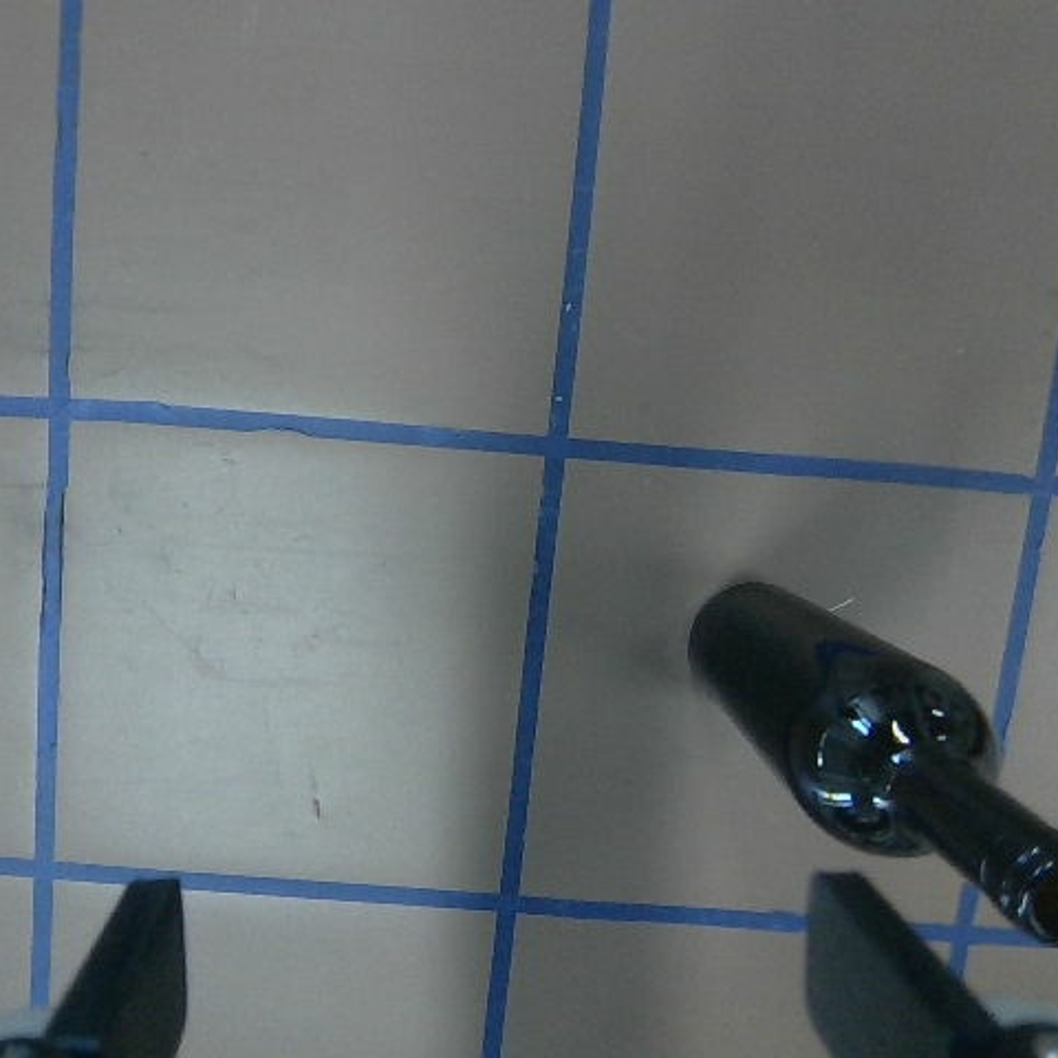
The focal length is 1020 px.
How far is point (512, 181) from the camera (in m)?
0.477
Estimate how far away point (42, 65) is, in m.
0.468
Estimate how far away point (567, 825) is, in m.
0.525
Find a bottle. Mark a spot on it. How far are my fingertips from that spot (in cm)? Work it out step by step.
Where the fingertips would meet: at (488, 899), depth ≈ 16.0 cm
Bottle: at (880, 743), depth ≈ 34.5 cm
Forward = object depth − fingertip depth = 34.5 − 16.0 = 18.5 cm
Right of the fingertips ≈ 14.7 cm
Down from the fingertips ≈ 1.5 cm
Distance = √(forward² + right² + down²) = √(18.5² + 14.7² + 1.5²) = 23.7 cm
